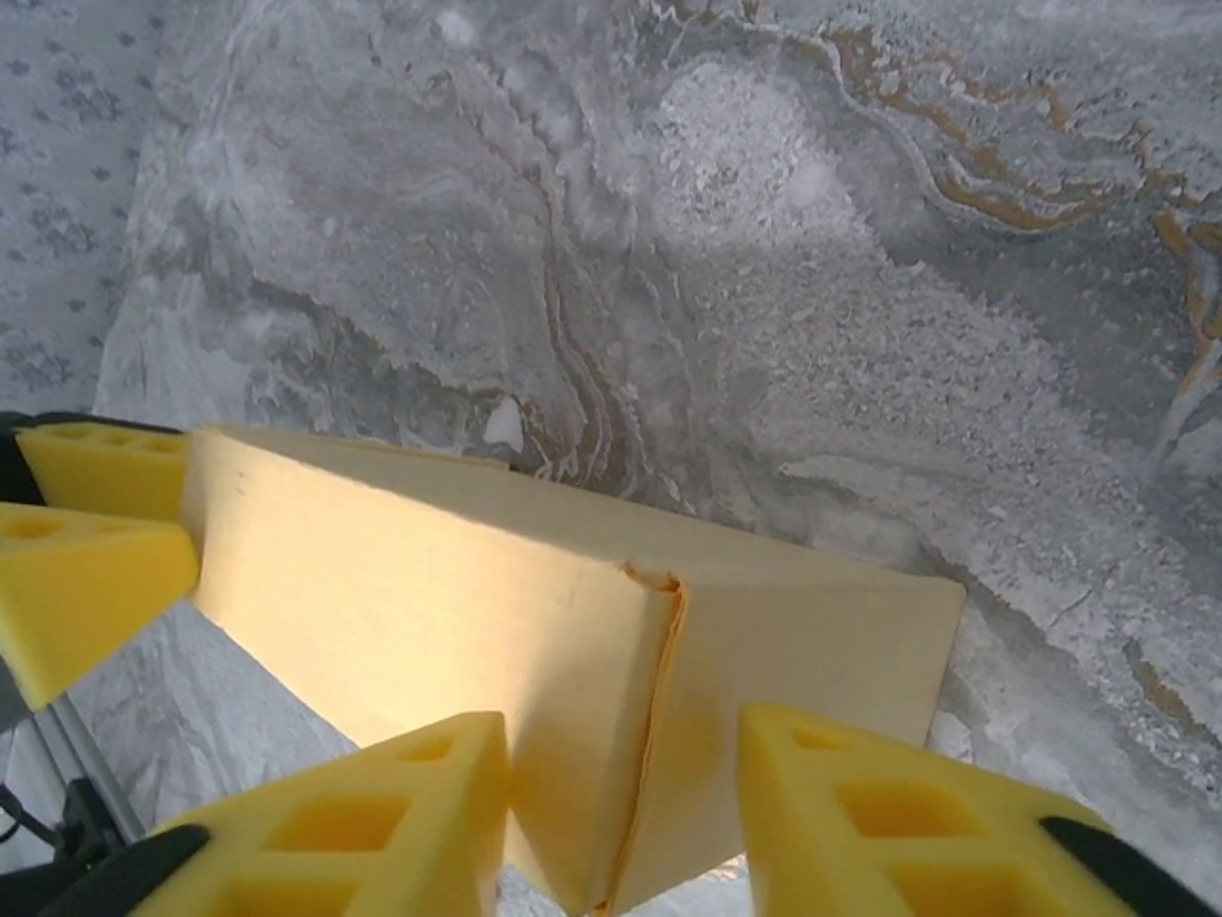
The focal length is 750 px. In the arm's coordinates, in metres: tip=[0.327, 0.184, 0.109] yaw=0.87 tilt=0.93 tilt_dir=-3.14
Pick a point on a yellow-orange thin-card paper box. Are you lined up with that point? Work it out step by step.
Yellow-orange thin-card paper box: pixel (409, 587)
Where the gripper would land if lowered straight down: (621, 741)
Gap right in the image ≈ -0.034 m
Gap up in the image ≈ 0.021 m
Image right, in the arm's axes = (cos(yaw), sin(yaw)) = (cos(0.87), sin(0.87)) = (0.645, 0.764)
Image up, in the arm's axes = (-sin(yaw), cos(yaw)) = (-0.764, 0.645)
Move = gap right · image right + gap up · image up = -0.034 · (0.645, 0.764) + 0.021 · (-0.764, 0.645) = (-0.038, -0.012) m
New position = tip + move = (0.327, 0.184) + (-0.038, -0.012) = (0.289, 0.172) m
Length of the move = √((-0.038)² + (-0.012)²) = 0.040 m
Lined up (within 0.02 m)? 0.040 ≥ 0.02, so no
